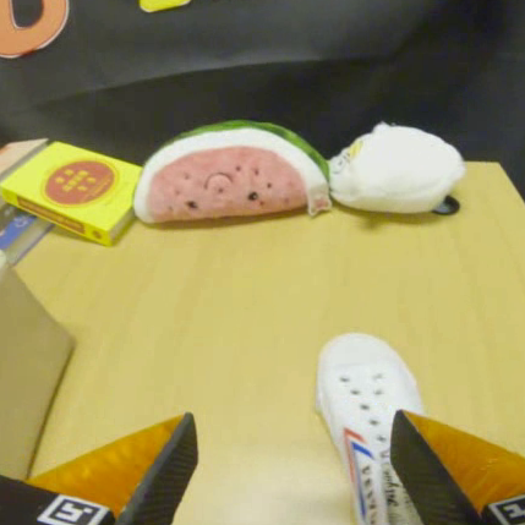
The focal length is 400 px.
Question: Which is closer to the camera if you compare the yellow book and the white shoe near 365,375?
Answer: white shoe

Question: Length of the straight line joining the yellow book near 71,185 and the white shoe near 365,375, in m?
Answer: 0.592

Question: What is the longest dimension of the plush watermelon slice near 234,169, in m?
Answer: 0.281

